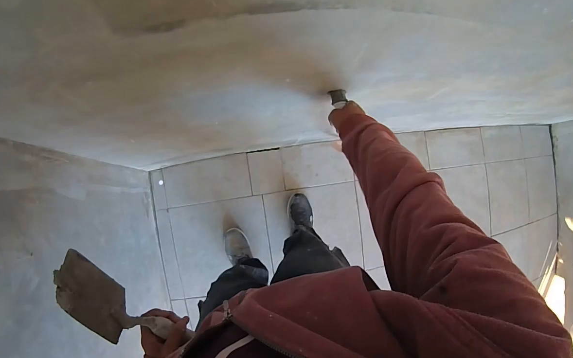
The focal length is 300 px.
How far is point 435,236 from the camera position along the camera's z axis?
212 mm

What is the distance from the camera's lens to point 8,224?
13.57 inches

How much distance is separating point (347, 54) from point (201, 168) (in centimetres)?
92.3

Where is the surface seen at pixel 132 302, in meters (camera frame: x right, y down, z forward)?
(-0.478, 0.382, 0.785)

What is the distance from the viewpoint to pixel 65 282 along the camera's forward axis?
0.837ft

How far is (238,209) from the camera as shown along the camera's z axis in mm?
1227

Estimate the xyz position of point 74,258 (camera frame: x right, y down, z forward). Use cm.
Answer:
(-26.5, 9.7, 29.7)

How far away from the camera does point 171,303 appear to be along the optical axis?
1164 mm

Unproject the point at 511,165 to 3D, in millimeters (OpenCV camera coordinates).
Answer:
(1322, -107, 1388)

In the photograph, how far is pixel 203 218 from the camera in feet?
3.95

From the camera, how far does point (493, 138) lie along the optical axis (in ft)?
4.56

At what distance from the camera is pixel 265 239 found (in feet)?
3.96

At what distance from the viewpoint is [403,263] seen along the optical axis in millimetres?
235
